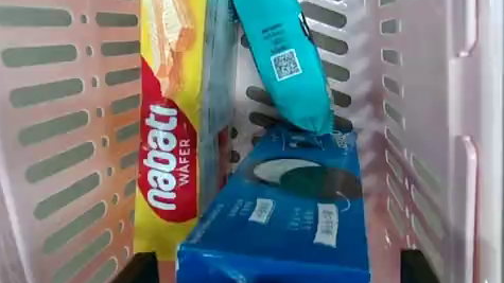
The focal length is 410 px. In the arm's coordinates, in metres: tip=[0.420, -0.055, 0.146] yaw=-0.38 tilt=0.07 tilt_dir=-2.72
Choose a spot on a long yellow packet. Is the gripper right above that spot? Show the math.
Long yellow packet: at (173, 46)
Where the gripper would land: (283, 253)
Gap right in the picture ~ -0.055 m
Gap up in the picture ~ 0.077 m
Picture right, in the arm's axes = (cos(yaw), sin(yaw)) = (cos(-0.38), sin(-0.38)) = (0.929, -0.371)
Picture up, in the arm's axes = (-sin(yaw), cos(yaw)) = (0.371, 0.929)
Move = gap right * picture right + gap up * picture up = -0.055 * (0.929, -0.371) + 0.077 * (0.371, 0.929) = (-0.023, 0.092) m
New position = tip + move = (0.420, -0.055) + (-0.023, 0.092) = (0.397, 0.037) m
Length of the move = sqrt((-0.023)**2 + 0.092**2) = 0.095 m
Lined up (within 0.02 m)? 0.095 >= 0.02, so no
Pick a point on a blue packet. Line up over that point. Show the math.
Blue packet: at (277, 245)
Where the gripper would land: (283, 253)
Gap right in the picture ~ 0.002 m
Gap up in the picture ~ 0.017 m
Picture right, in the arm's axes = (cos(yaw), sin(yaw)) = (cos(-0.38), sin(-0.38)) = (0.929, -0.371)
Picture up, in the arm's axes = (-sin(yaw), cos(yaw)) = (0.371, 0.929)
Move = gap right * picture right + gap up * picture up = 0.002 * (0.929, -0.371) + 0.017 * (0.371, 0.929) = (0.008, 0.015) m
New position = tip + move = (0.420, -0.055) + (0.008, 0.015) = (0.428, -0.040) m
Length of the move = sqrt(0.008**2 + 0.015**2) = 0.017 m
Lined up before moving (within 0.02 m)? 0.017 < 0.02, so yes
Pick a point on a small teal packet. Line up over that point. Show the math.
Small teal packet: at (277, 54)
Where the gripper would land: (283, 253)
Gap right in the picture ~ -0.012 m
Gap up in the picture ~ 0.071 m
Picture right, in the arm's axes = (cos(yaw), sin(yaw)) = (cos(-0.38), sin(-0.38)) = (0.929, -0.371)
Picture up, in the arm's axes = (-sin(yaw), cos(yaw)) = (0.371, 0.929)
Move = gap right * picture right + gap up * picture up = -0.012 * (0.929, -0.371) + 0.071 * (0.371, 0.929) = (0.015, 0.070) m
New position = tip + move = (0.420, -0.055) + (0.015, 0.070) = (0.435, 0.015) m
Length of the move = sqrt(0.015**2 + 0.070**2) = 0.072 m
Lined up before moving (within 0.02 m)? 0.072 >= 0.02, so no
